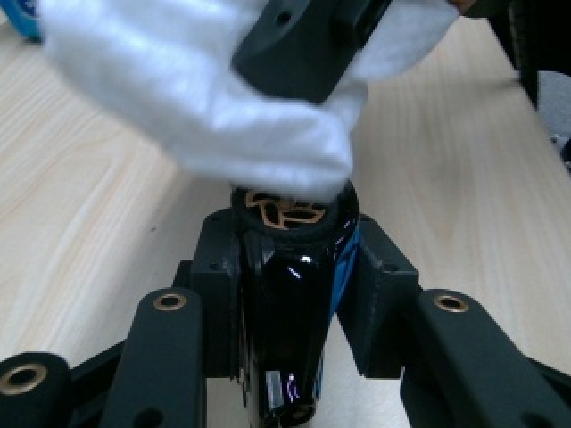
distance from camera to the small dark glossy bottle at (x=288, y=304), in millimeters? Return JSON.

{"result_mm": 72}

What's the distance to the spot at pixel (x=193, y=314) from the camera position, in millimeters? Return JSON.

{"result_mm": 62}

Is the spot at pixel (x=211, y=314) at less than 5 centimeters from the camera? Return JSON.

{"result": false}

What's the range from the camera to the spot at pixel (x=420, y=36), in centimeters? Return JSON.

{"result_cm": 8.2}

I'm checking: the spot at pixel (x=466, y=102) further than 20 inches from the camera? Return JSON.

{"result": false}

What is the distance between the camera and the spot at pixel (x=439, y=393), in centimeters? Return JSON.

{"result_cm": 6.3}

